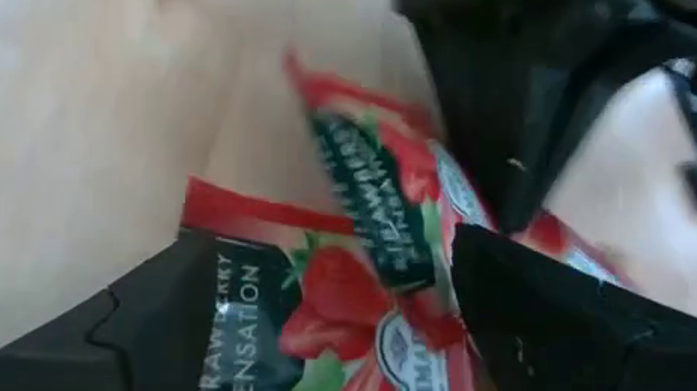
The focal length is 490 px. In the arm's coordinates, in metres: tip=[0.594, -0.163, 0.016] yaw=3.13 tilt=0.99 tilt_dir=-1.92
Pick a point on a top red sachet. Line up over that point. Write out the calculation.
Top red sachet: pixel (378, 197)
Spot straight below the gripper: (330, 239)
Gap right in the image: about 0.011 m
Gap up in the image: about 0.011 m
Image right, in the arm's axes = (cos(yaw), sin(yaw)) = (cos(3.13), sin(3.13)) = (-1.000, 0.012)
Image up, in the arm's axes = (-sin(yaw), cos(yaw)) = (-0.012, -1.000)
Move = gap right * image right + gap up * image up = 0.011 * (-1.000, 0.012) + 0.011 * (-0.012, -1.000) = (-0.011, -0.011) m
Goal = tip + move = (0.594, -0.163) + (-0.011, -0.011) = (0.583, -0.174) m
Length of the move = sqrt((-0.011)^2 + (-0.011)^2) = 0.016 m
Lined up before moving (within 0.02 m)? 0.016 < 0.02, so yes
